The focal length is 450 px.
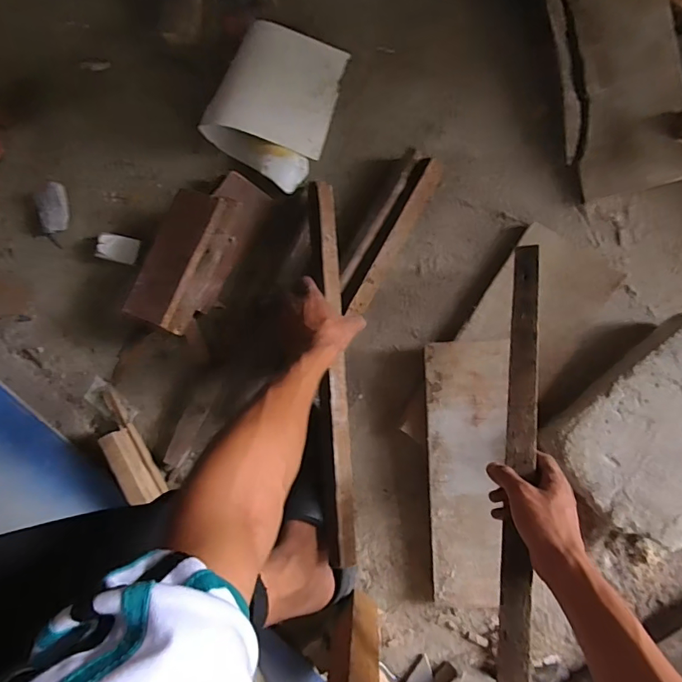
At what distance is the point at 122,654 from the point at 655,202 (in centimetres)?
76.2

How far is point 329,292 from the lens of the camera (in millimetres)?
596

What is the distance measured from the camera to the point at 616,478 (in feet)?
1.79

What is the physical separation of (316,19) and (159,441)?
69.9 centimetres

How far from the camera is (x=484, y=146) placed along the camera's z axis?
664mm

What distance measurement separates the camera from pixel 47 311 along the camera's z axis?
28.78 inches

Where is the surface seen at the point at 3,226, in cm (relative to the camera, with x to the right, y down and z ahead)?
(-56.4, -19.2, 74.7)

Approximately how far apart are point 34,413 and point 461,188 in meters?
0.73

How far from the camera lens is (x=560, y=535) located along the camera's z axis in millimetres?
411

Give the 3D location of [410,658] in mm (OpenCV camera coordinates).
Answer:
(96, 440, 620)

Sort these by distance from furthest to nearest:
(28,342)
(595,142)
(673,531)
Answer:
(28,342)
(595,142)
(673,531)

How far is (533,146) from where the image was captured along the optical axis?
0.65m

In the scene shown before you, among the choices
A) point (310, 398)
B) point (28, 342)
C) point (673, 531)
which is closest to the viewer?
point (310, 398)

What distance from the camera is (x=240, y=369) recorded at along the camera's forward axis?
696mm

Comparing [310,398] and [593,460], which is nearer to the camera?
[310,398]

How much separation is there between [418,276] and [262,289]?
9.55 inches

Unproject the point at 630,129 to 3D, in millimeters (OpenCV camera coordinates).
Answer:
(391, -286, 604)

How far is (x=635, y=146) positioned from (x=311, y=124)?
1.500 feet

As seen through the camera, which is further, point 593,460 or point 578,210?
point 578,210

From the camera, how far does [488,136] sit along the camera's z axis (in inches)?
26.15

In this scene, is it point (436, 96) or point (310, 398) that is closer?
point (310, 398)

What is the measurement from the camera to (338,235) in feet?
2.09

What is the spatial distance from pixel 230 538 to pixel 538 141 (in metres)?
0.66
